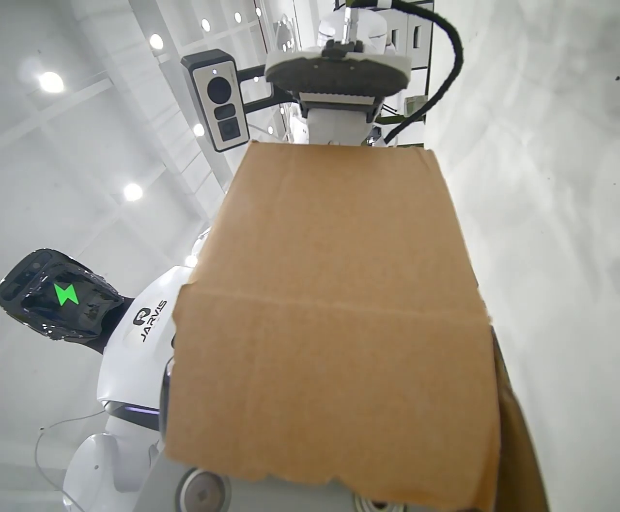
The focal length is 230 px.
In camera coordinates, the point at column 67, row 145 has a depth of 3.128 meters.
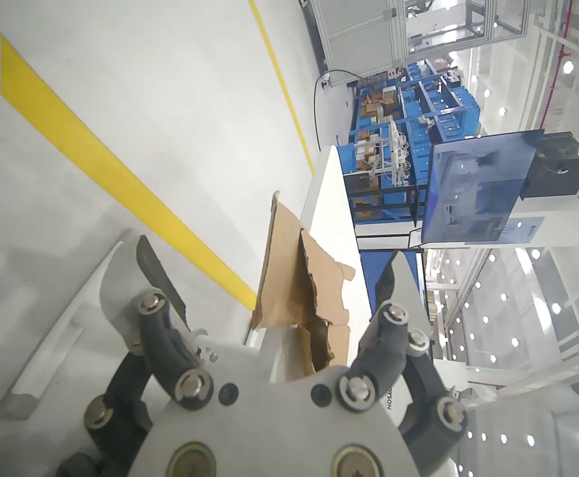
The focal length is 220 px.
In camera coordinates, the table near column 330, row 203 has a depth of 0.259 meters.
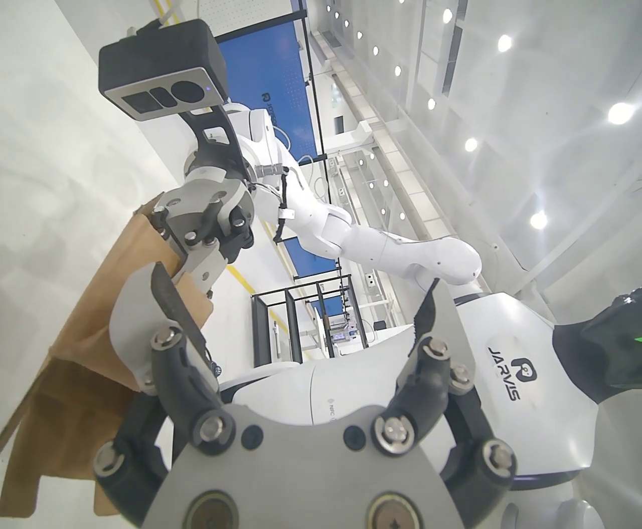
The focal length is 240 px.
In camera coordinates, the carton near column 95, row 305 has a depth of 0.096 meters.
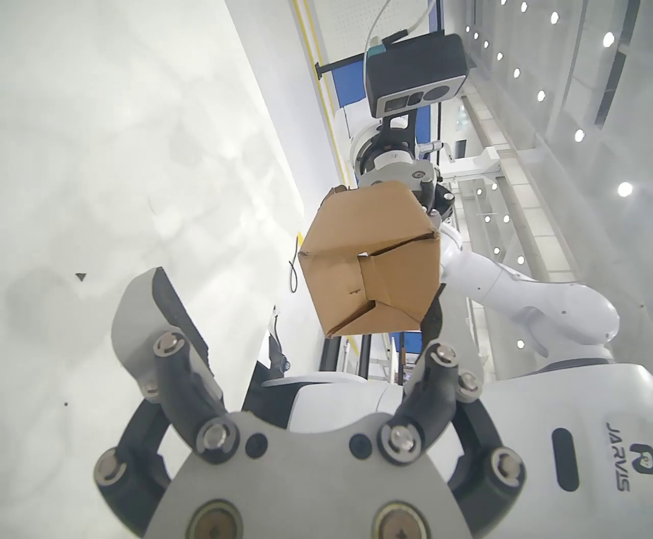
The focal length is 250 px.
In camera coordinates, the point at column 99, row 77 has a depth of 0.203 meters.
